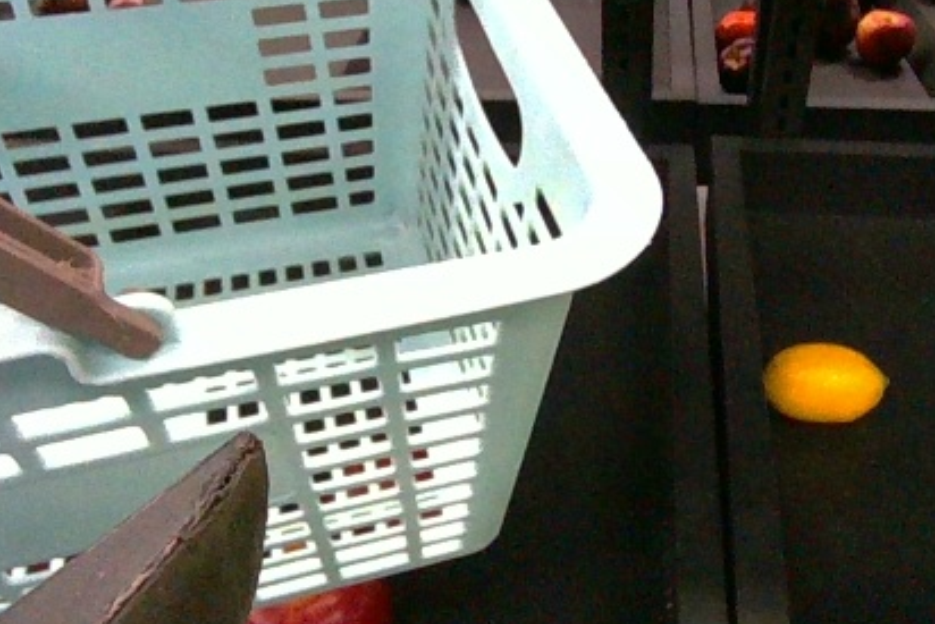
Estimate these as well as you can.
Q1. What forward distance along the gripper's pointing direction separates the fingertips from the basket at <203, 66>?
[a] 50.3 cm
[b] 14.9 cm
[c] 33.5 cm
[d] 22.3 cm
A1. c

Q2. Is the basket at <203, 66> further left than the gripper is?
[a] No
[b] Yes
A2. b

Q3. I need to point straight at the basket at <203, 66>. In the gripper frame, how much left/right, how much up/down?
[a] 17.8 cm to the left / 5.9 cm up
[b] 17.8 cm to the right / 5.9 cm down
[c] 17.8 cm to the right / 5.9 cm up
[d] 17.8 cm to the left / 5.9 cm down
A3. d

